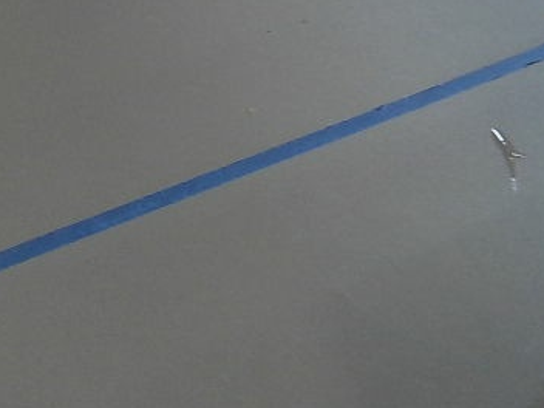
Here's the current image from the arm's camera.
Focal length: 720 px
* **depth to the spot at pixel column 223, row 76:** 38.7 centimetres
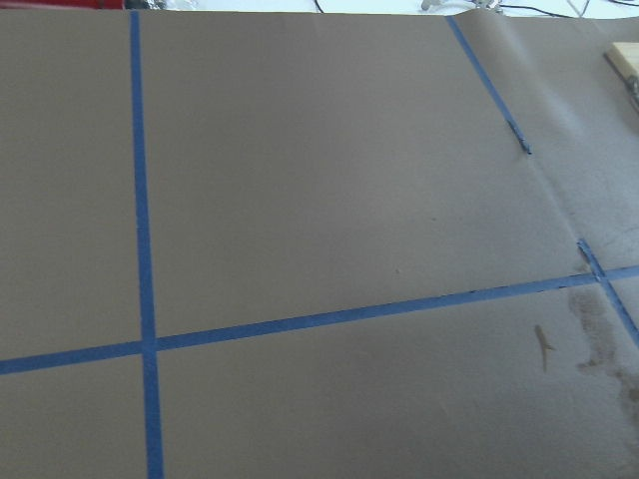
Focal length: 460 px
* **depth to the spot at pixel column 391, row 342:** 36.7 centimetres
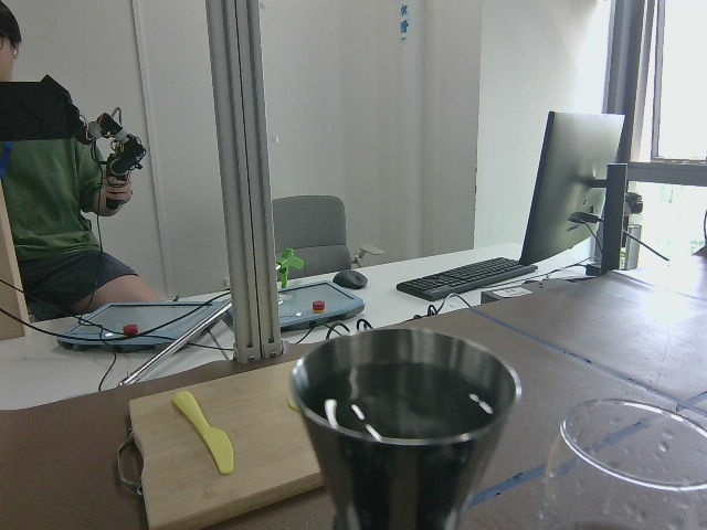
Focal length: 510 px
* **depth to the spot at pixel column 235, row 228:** 68.9 centimetres
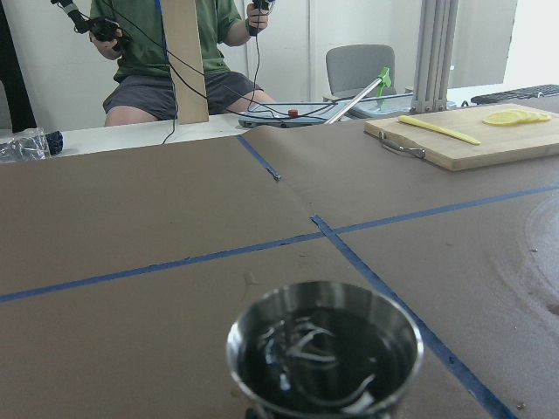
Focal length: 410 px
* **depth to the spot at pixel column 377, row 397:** 20.5 centimetres
